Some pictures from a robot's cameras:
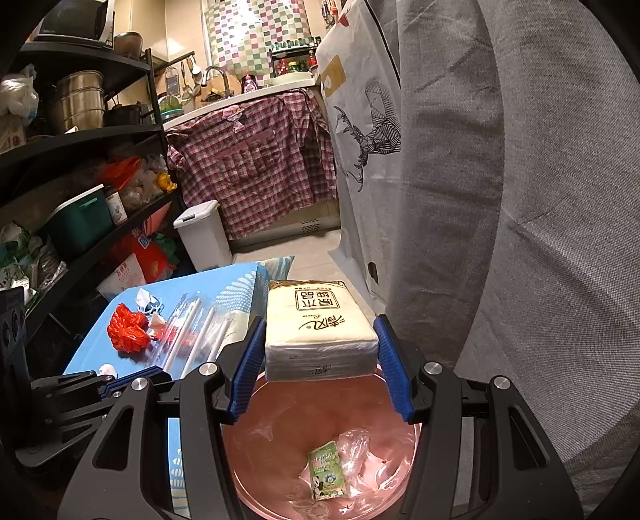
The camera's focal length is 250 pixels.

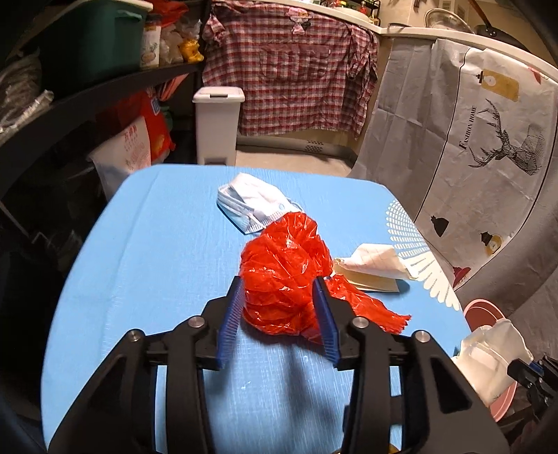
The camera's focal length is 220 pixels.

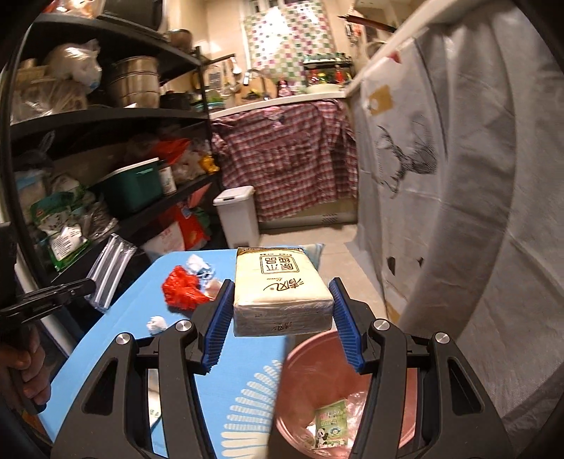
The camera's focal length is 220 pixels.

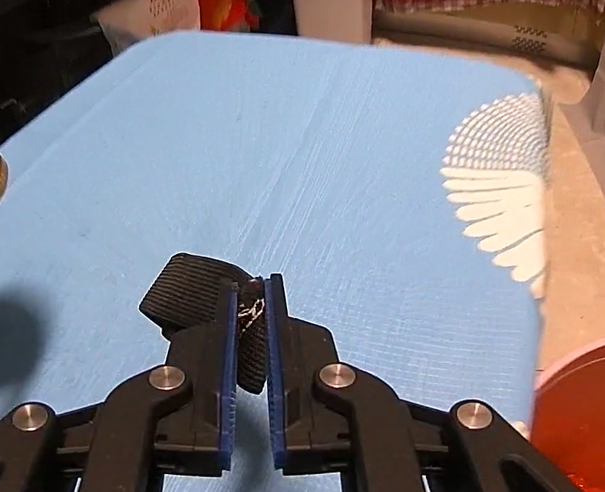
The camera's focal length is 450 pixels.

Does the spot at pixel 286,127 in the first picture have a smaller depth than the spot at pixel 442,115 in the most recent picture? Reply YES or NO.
NO.
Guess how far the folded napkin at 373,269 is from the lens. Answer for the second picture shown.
18.4 centimeters.
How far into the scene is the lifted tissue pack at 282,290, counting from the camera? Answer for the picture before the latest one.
11.1 centimeters.
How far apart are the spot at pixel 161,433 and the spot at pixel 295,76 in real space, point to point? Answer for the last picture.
38.3 centimeters.
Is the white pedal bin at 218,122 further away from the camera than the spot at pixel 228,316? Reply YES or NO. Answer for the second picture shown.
YES.
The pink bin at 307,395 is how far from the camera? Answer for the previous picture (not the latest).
35.6 centimeters.
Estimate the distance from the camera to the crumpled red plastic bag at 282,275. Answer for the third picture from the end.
13.4 centimeters.
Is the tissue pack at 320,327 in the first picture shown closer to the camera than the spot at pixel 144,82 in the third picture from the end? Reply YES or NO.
YES.
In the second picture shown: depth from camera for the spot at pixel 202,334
6.9 centimeters.
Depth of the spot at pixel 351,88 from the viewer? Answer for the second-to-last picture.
81.0 centimeters.
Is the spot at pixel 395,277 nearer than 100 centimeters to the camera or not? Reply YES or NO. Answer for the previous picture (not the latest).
YES.
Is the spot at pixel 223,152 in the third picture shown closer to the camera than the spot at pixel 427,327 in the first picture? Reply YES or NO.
NO.
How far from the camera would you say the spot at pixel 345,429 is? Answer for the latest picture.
7.1 centimeters.
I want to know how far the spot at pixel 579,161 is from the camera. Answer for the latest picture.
76.5 centimeters.
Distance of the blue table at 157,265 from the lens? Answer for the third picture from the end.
18.0 centimeters.
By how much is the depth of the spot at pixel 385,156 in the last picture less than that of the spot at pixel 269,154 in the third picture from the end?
76.3 centimeters.
